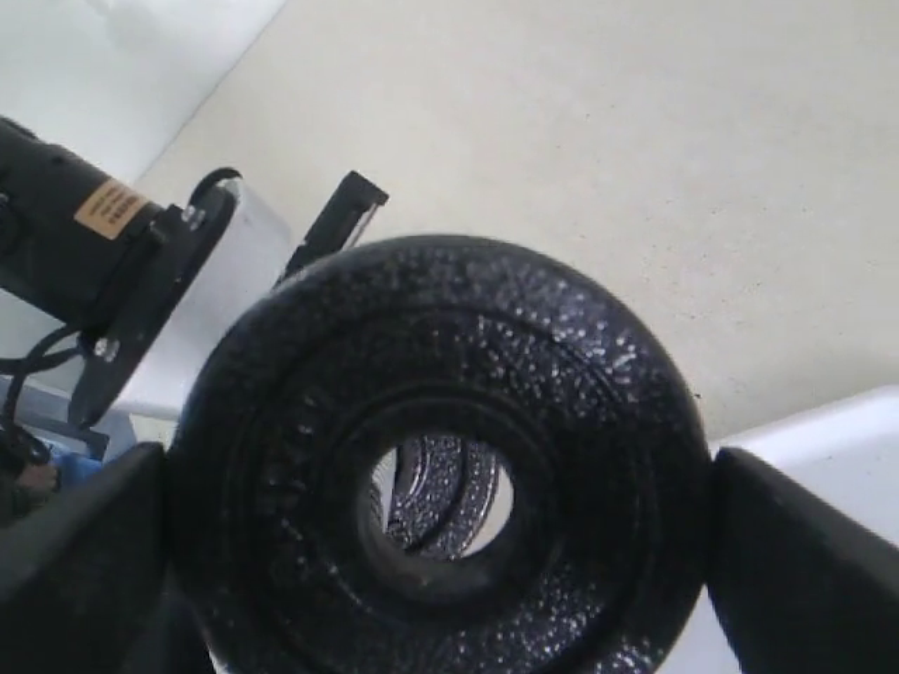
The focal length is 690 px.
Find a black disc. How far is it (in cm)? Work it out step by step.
Position in the image: (475, 340)
Edges: (169, 455), (707, 455)
Apparent span = 707 - 169 = 538 px
Real span ≈ 7.3 cm
Depth = focal length × real span / apparent span = 690 × 7.3 / 538 = 9.4 cm
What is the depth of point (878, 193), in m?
0.365
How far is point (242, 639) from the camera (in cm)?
9.3
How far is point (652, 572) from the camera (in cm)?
9.4
